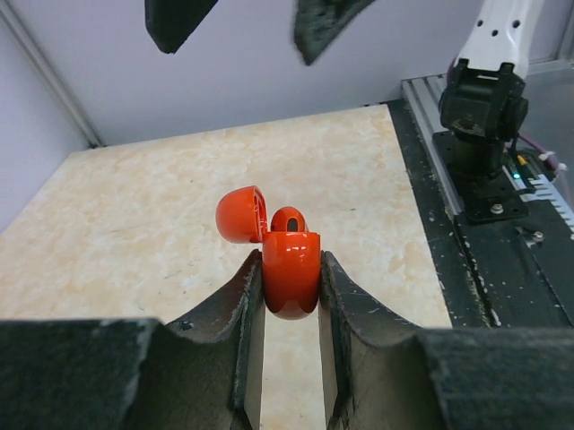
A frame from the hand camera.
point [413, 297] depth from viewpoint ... 37.7 cm.
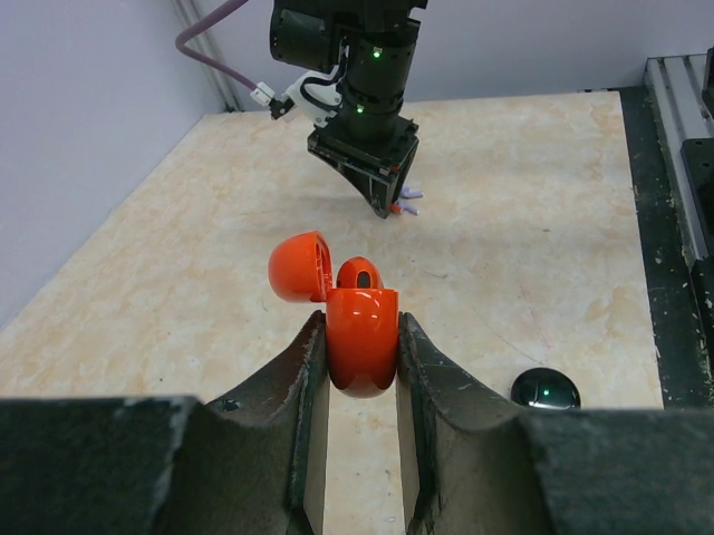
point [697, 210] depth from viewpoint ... 42.1 cm.
